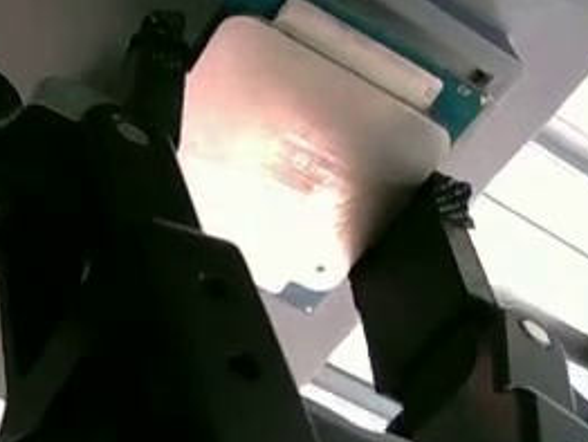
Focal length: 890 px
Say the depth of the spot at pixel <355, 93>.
13.8 cm
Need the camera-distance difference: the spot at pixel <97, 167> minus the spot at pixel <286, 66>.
-3.4 cm
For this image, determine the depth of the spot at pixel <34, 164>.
10.4 cm
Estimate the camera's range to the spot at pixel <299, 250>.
15.2 cm
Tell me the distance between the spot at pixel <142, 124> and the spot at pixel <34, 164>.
1.6 cm
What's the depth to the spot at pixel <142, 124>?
11.4 cm
